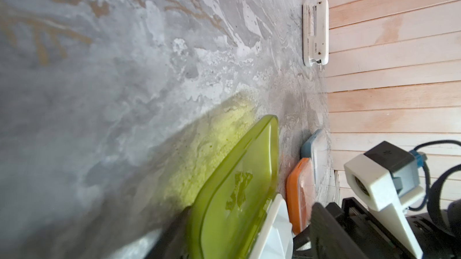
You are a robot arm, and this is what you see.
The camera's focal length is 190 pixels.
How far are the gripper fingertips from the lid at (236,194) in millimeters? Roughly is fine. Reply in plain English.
About 37 millimetres straight-line.
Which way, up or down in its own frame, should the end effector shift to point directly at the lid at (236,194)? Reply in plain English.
Move the gripper down.
